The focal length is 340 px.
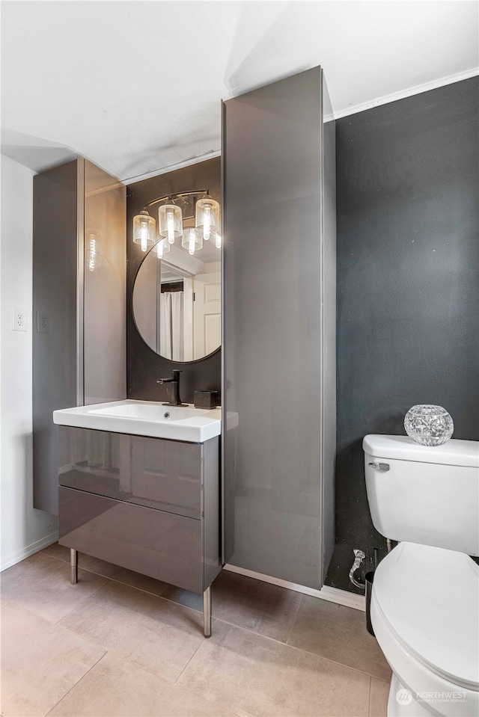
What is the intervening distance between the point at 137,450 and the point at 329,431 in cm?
81

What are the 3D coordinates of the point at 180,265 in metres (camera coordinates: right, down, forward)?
(-0.33, -0.52, 1.92)

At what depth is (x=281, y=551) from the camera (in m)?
1.33

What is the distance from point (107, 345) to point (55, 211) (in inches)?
31.8

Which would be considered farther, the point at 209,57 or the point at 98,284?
the point at 98,284

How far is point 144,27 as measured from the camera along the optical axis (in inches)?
46.7

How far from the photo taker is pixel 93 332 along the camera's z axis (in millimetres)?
1962

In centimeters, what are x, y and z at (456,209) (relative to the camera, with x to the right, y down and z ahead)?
(87, -59, 136)

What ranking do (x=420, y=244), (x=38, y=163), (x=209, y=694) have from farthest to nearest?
(x=38, y=163), (x=420, y=244), (x=209, y=694)

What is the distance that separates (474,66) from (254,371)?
147cm

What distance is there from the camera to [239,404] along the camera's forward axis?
4.62 feet

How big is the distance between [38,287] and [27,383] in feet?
1.87

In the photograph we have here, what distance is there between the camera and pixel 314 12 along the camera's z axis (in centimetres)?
113

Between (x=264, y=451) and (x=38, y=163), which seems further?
(x=38, y=163)

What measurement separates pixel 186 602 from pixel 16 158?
2479 millimetres

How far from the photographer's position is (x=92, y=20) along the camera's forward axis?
1161mm

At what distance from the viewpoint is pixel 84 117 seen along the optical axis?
5.28 feet

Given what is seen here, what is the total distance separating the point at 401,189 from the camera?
57.1 inches

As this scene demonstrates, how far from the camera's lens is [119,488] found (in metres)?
1.50

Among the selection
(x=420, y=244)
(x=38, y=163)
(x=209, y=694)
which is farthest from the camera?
(x=38, y=163)

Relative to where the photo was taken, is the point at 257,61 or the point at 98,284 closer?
the point at 257,61

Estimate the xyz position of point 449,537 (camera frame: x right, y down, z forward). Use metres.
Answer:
(0.74, 0.63, 1.20)

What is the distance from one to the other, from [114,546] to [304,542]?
2.79 feet
